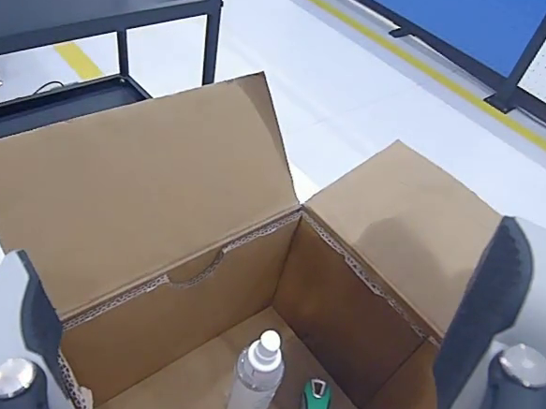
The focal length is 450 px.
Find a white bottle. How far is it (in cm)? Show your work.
Location: (257, 378)
Edge pixels: (234, 372), (280, 384)
Apparent size = sqrt((280 - 234)^2 + (384 - 372)^2) = 48 px
Physical size ≈ 3.7 cm
Distance from the camera = focal length * physical size / apparent size = 450 * 3.7 / 48 = 34.7 cm
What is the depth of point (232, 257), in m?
0.381
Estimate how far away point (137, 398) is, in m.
0.415
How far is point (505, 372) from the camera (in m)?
0.074
